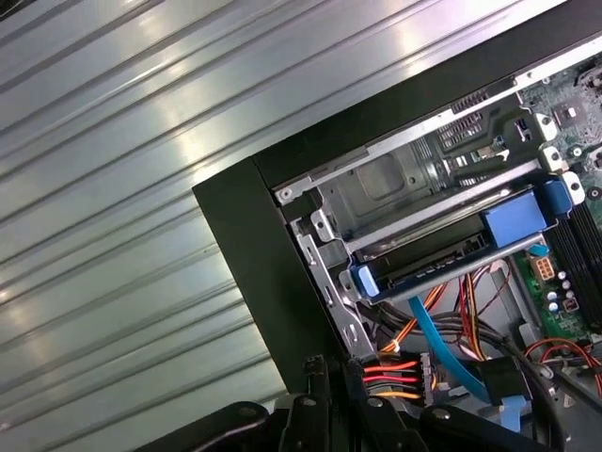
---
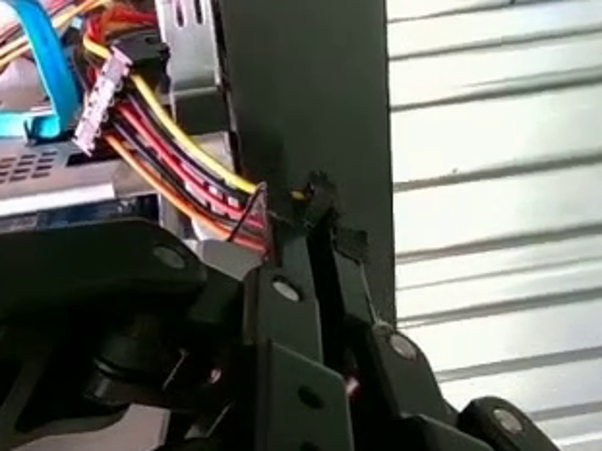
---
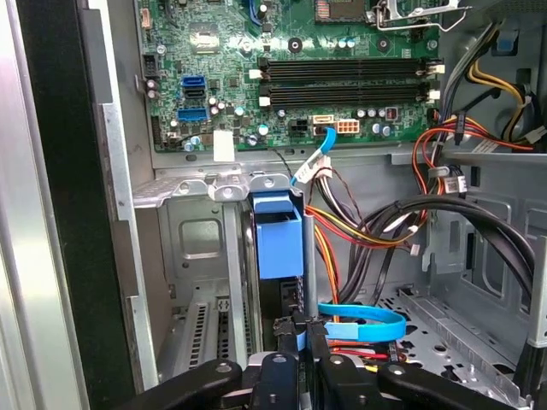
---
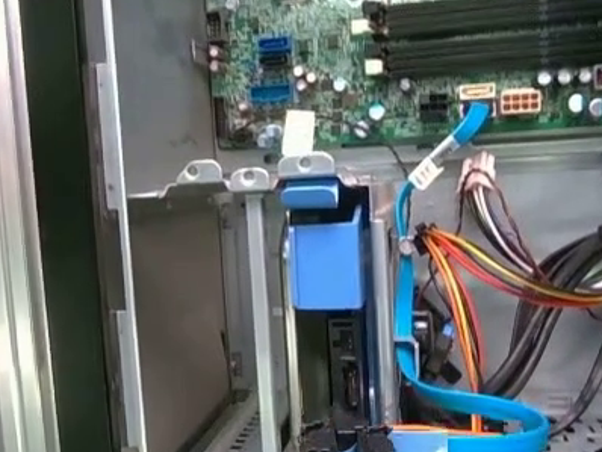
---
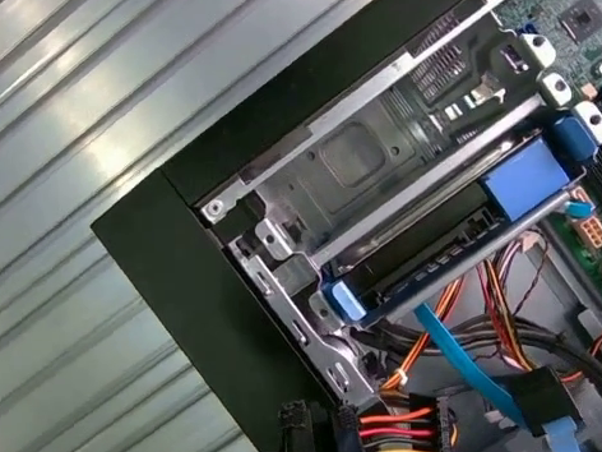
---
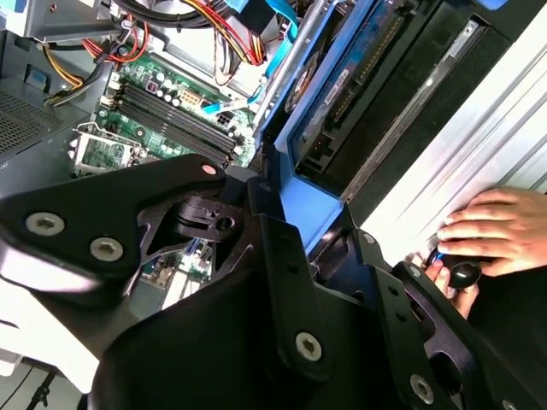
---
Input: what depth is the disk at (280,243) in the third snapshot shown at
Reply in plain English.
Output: Roughly 15.3 centimetres.
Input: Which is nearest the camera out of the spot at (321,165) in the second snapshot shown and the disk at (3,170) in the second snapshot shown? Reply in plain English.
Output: The spot at (321,165) in the second snapshot shown is closer to the camera.
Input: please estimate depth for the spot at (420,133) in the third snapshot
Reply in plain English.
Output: 29.7 centimetres, roughly.
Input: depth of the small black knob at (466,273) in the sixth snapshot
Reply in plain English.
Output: The small black knob at (466,273) in the sixth snapshot sits about 43.0 centimetres away.
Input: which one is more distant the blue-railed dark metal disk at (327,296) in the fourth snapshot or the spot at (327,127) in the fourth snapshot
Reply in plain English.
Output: I think the spot at (327,127) in the fourth snapshot.
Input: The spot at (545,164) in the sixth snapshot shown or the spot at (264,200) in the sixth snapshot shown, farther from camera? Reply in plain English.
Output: Farther: the spot at (545,164) in the sixth snapshot shown
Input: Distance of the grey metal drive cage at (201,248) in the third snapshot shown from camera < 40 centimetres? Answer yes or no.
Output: Yes
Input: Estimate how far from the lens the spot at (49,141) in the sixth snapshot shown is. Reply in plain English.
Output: Looks like 31.9 centimetres.
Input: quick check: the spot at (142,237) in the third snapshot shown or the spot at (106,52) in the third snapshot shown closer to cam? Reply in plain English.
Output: The spot at (106,52) in the third snapshot shown, I think.
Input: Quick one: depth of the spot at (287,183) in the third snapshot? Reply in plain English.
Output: Roughly 14.7 centimetres.
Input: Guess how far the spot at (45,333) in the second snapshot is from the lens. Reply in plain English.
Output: It's roughly 9.3 centimetres from the lens.
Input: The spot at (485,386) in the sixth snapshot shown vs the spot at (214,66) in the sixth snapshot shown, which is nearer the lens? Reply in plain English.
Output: Should be the spot at (485,386) in the sixth snapshot shown.
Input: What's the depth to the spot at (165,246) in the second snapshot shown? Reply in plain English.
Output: Depth: 11.5 centimetres.
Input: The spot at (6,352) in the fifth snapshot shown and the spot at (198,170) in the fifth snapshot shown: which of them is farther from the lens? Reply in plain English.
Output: The spot at (6,352) in the fifth snapshot shown is farther.
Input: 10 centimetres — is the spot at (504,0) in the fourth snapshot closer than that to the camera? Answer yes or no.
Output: No
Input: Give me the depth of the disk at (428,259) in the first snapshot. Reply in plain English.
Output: Approximately 19.8 centimetres.
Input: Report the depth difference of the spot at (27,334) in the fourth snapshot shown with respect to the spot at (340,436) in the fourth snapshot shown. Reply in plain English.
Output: About 22.4 centimetres further away.
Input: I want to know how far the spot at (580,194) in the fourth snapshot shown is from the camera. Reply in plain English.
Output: The spot at (580,194) in the fourth snapshot shown sits about 30.7 centimetres away.
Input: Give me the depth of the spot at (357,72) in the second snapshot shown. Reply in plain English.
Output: The camera is 17.4 centimetres from the spot at (357,72) in the second snapshot shown.
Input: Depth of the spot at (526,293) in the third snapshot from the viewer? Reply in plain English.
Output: It's 21.3 centimetres away.
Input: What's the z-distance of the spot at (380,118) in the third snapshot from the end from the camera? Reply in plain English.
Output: Somewhere near 31.0 centimetres.
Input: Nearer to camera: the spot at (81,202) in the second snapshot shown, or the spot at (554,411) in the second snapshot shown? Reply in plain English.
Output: the spot at (81,202) in the second snapshot shown
